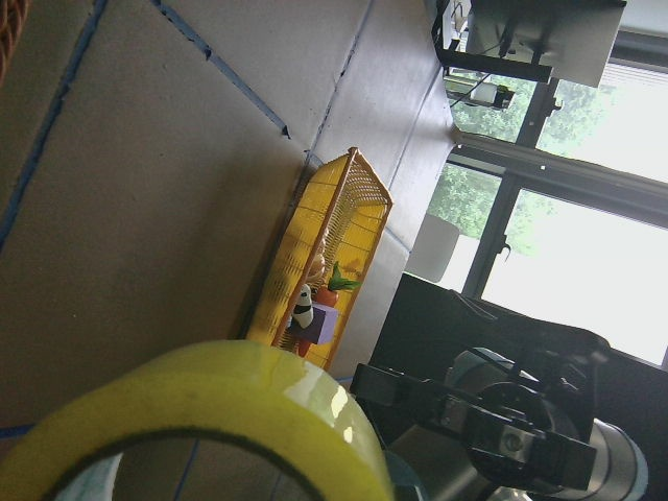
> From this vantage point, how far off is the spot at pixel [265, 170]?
Approx. 75.2 cm
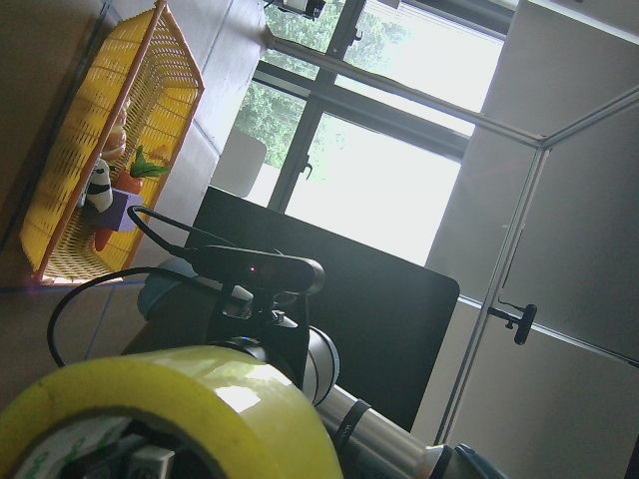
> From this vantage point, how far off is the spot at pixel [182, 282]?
Approx. 47.1 cm
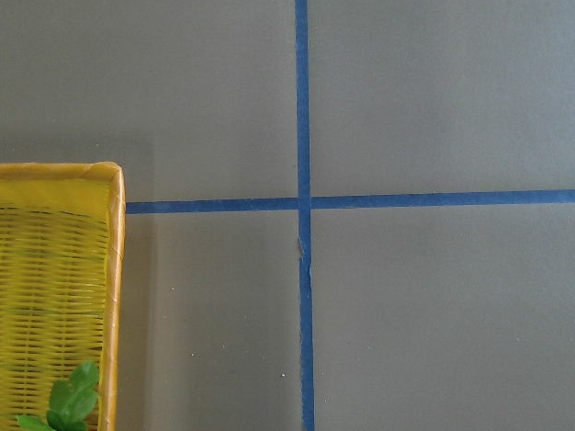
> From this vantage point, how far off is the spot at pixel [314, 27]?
Approx. 36.0 cm
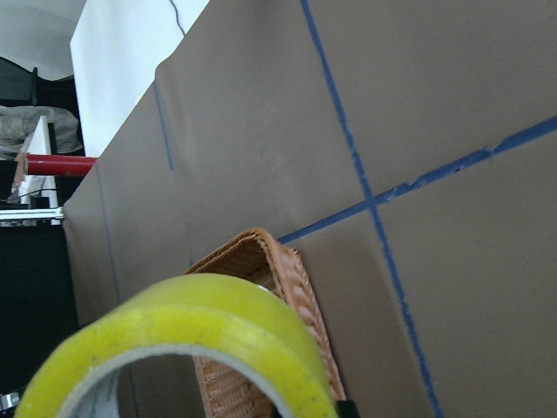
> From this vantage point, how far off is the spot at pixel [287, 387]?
Approx. 10.7 cm
